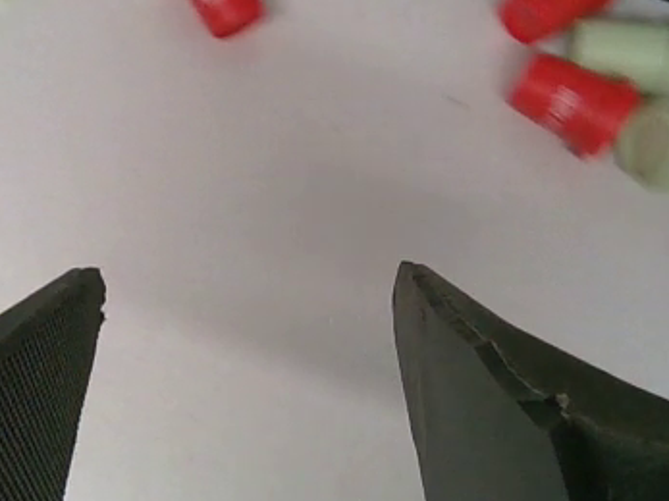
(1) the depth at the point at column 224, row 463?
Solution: The distance between the lens and the point at column 224, row 463 is 26.6cm.
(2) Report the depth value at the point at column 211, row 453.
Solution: The camera sees the point at column 211, row 453 at a depth of 26.6cm.
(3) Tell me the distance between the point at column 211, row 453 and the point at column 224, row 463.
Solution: As the crow flies, the point at column 211, row 453 to the point at column 224, row 463 is 0.6cm.
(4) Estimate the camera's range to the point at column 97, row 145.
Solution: In this image, the depth of the point at column 97, row 145 is roughly 28.7cm.
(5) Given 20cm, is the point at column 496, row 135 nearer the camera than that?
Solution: No.
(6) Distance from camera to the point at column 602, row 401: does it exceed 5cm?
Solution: Yes.
